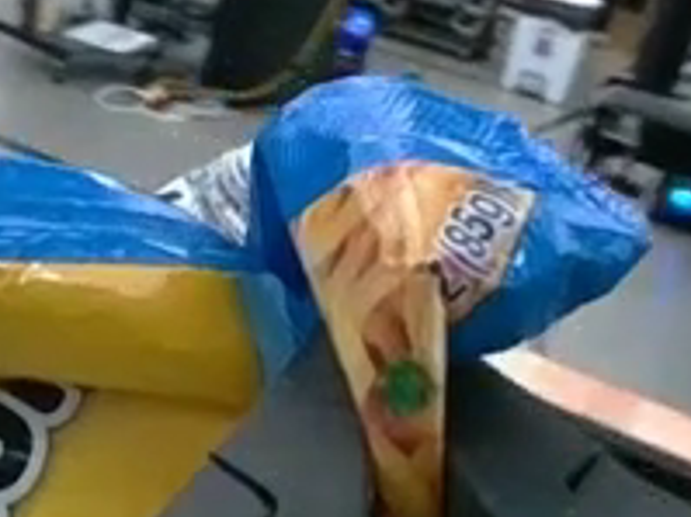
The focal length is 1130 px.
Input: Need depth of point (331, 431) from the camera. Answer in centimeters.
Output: 8.0 centimeters
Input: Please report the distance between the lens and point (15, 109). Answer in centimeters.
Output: 393.7 centimeters
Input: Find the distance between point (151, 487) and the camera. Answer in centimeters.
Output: 10.9 centimeters
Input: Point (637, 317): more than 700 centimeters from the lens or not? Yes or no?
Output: No
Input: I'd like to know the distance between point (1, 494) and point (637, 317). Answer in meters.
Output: 3.474 meters
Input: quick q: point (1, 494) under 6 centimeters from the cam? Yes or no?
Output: No
